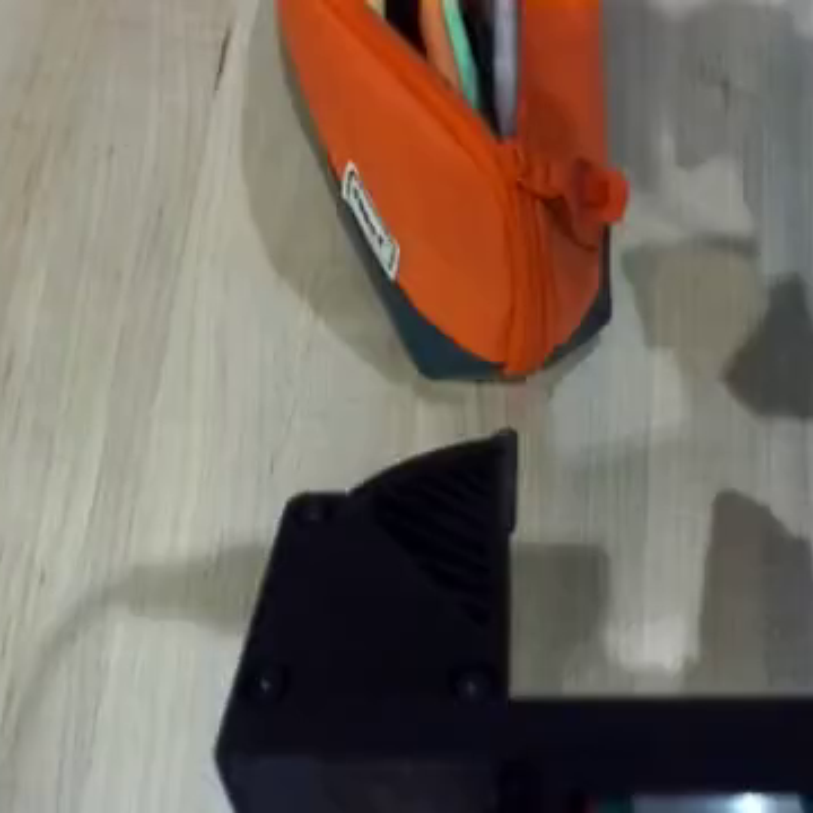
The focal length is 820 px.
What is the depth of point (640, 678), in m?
0.299
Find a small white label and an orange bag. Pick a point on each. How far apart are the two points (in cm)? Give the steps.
Small white label: pixel (353, 190), depth ≈ 28.2 cm
Orange bag: pixel (484, 211), depth ≈ 24.9 cm
Gap across the image ≈ 4.9 cm
Depth gap = 28.2 - 24.9 = 3.3 cm
Total distance = √(gap across the image² + depth gap²) = √(4.9² + 3.3²) = 5.9 cm
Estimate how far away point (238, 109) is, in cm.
33.0
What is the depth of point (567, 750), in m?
0.105
